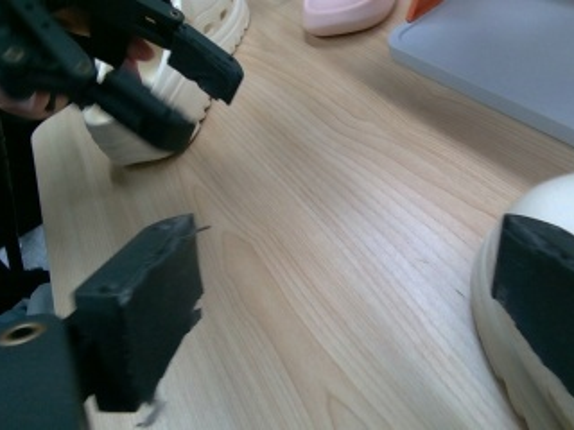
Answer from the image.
Q: Work out how far pixel (58,266) is from the camera's viewpoint. (Unit: cm) Use a full sentence.
A: The range from the camera to pixel (58,266) is 30.9 centimetres.
Q: I wonder if pixel (510,361) is further away from the camera than pixel (147,54). Return a boolean.
A: false
Q: Is pixel (316,208) or is pixel (569,233) the farther one from the camera? Use a full sentence.
A: For pixel (316,208) versus pixel (569,233), the deeper object is pixel (316,208).
